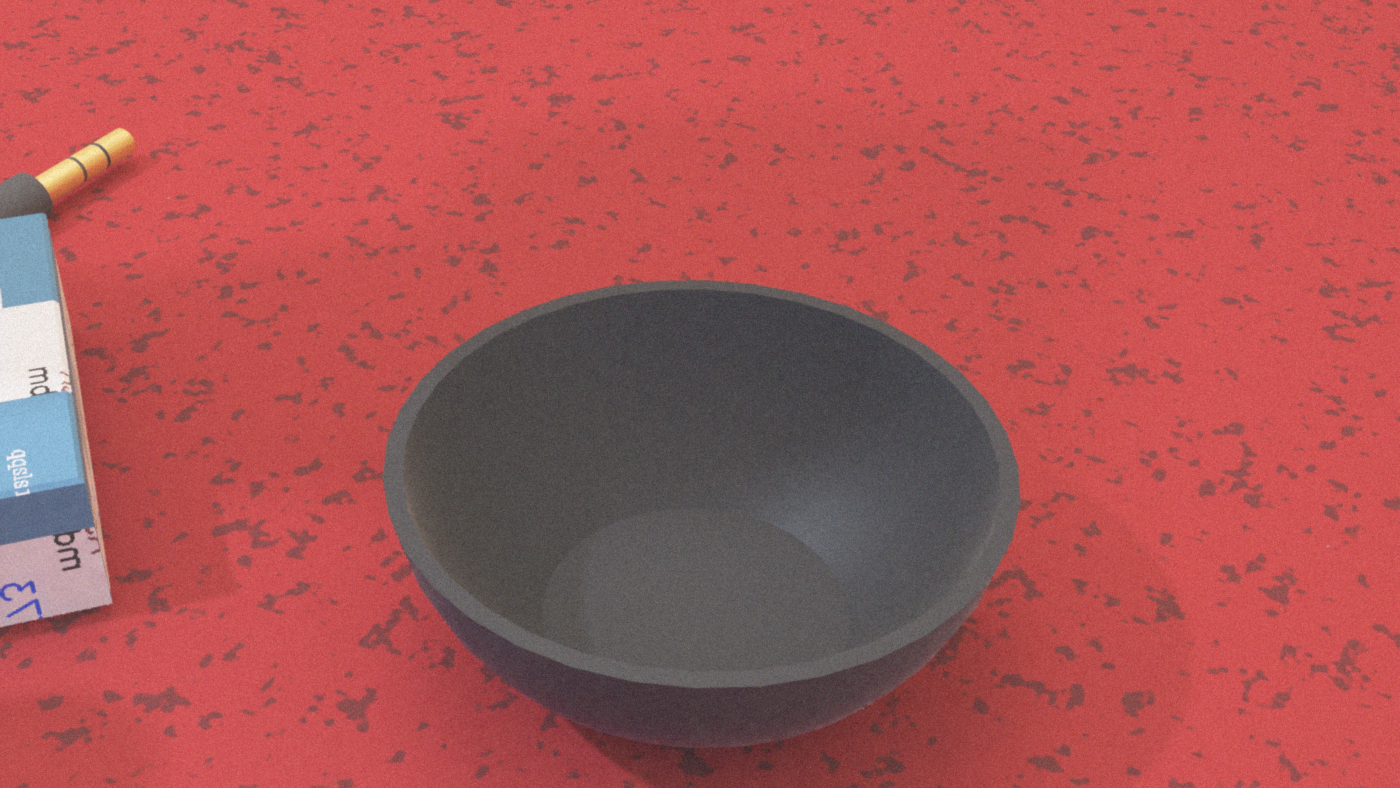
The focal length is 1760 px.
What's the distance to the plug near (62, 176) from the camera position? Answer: 39.2 cm.
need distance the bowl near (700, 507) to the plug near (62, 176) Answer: 17.5 cm.
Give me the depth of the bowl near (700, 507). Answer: 31.6 cm.
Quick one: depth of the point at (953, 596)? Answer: 25.2 cm.
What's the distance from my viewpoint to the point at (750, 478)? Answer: 31.7 cm.
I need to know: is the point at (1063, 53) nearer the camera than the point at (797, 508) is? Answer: No.
